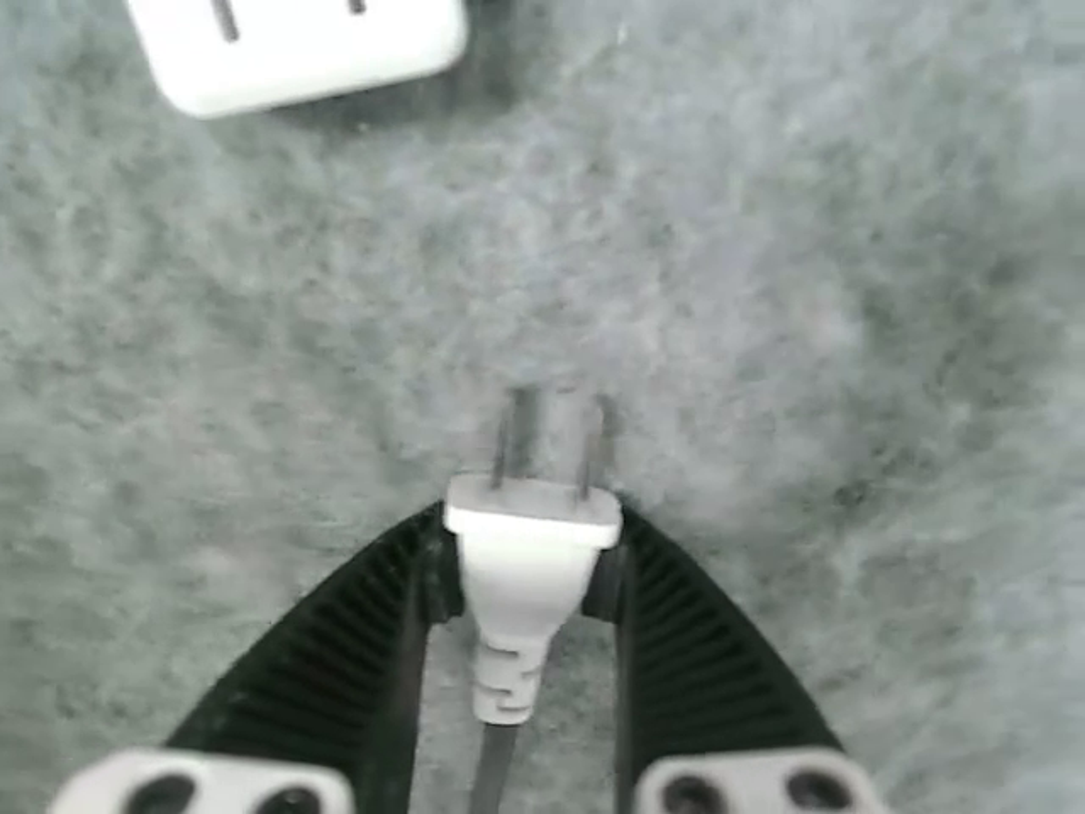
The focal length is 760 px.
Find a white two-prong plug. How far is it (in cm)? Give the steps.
Location: (533, 538)
Edges: (461, 574), (600, 552)
Apparent size = sqrt((600 - 461)**2 + (574 - 552)**2) = 141 px
Actual size ~ 2.1 cm
Depth = focal length * actual size / apparent size = 760 * 2.1 / 141 = 11.3 cm
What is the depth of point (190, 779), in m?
0.069
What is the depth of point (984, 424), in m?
0.113
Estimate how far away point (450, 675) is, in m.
0.133
